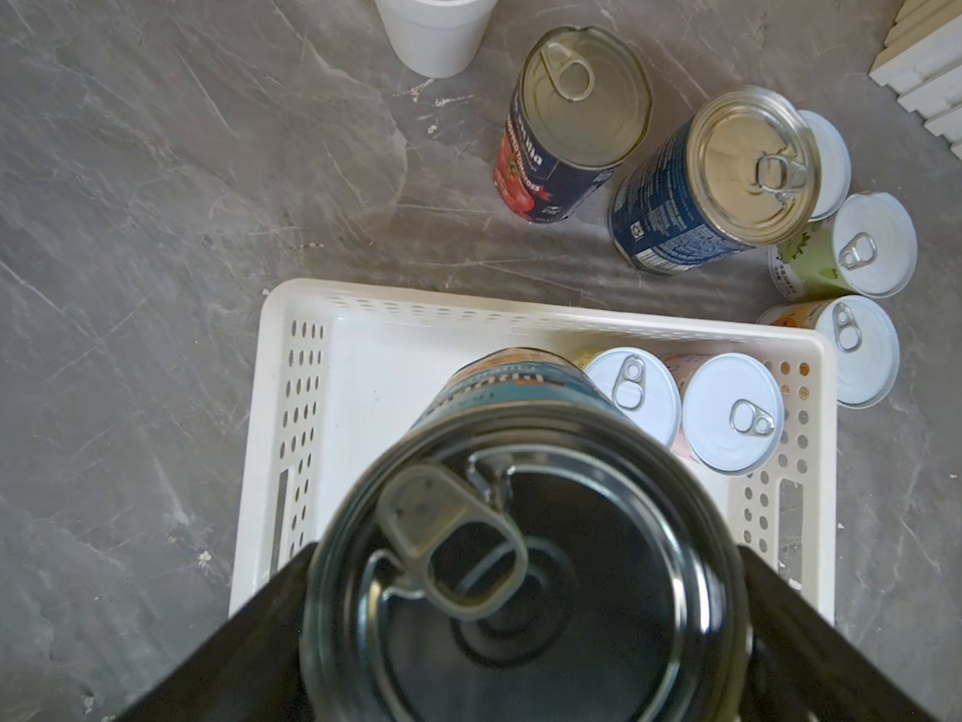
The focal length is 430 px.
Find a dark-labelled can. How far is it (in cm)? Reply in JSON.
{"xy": [581, 99], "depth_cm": 22.8}
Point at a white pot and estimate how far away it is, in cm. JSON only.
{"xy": [436, 29], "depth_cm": 25.6}
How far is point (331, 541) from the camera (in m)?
0.068
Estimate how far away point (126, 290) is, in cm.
27.3
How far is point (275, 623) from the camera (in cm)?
6.2
